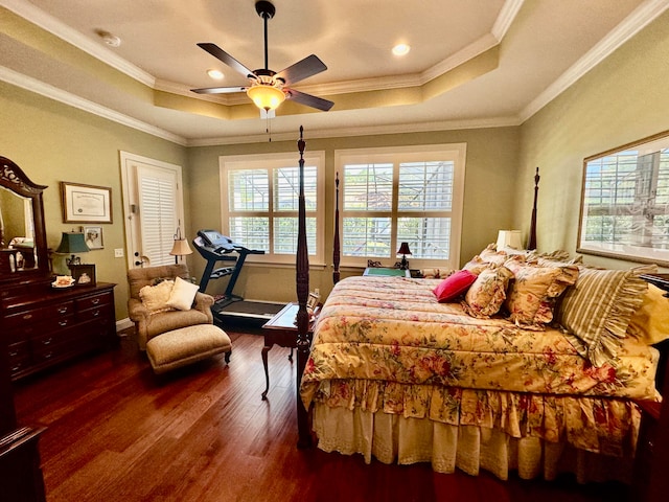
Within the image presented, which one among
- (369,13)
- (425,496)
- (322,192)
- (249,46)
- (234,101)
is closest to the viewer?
(425,496)

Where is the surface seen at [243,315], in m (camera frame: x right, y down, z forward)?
(-1.28, 0.90, 3.83)

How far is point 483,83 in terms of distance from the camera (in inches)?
103

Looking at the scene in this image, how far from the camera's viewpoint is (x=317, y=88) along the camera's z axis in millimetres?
3199

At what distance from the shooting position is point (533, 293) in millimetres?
1617

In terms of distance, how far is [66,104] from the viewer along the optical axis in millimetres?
2949

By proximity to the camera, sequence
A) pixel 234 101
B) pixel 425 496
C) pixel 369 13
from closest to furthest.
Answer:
pixel 425 496
pixel 369 13
pixel 234 101

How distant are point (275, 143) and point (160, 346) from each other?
3165 millimetres

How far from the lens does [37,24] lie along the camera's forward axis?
2.13 metres

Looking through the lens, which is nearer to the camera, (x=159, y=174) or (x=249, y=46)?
(x=249, y=46)

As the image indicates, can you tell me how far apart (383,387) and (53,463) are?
206 centimetres

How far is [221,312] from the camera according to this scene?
389 cm

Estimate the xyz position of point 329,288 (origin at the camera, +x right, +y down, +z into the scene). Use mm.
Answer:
(-74, 582, 4293)

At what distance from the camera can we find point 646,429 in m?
1.23

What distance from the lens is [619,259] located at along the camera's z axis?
1.89 meters

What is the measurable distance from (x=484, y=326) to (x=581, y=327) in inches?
18.5

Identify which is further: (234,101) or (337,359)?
(234,101)

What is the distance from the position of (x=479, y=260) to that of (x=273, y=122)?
121 inches

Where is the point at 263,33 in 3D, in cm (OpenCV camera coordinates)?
(-60, -185, 233)

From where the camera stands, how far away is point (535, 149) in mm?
3076

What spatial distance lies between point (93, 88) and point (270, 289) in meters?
3.16

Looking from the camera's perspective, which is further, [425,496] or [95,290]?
[95,290]

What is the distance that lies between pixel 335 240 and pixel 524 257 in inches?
85.6
